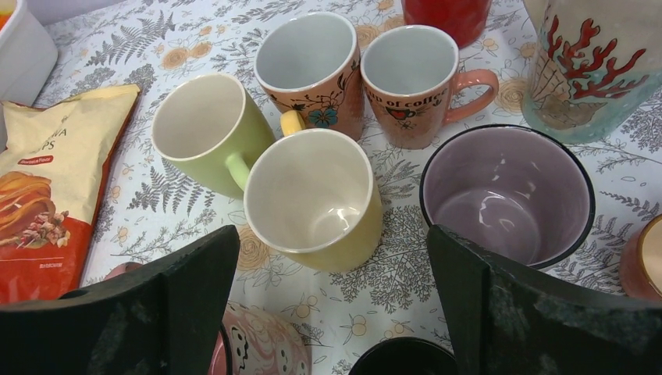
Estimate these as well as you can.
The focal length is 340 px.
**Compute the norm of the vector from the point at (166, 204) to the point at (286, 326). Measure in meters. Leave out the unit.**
0.197

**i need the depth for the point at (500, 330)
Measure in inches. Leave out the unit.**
3.4

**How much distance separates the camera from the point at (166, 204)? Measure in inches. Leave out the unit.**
14.0

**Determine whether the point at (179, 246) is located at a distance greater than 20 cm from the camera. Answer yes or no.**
Yes.

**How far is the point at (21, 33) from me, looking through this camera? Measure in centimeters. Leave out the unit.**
47.3

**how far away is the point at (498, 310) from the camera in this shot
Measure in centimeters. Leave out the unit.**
8.6

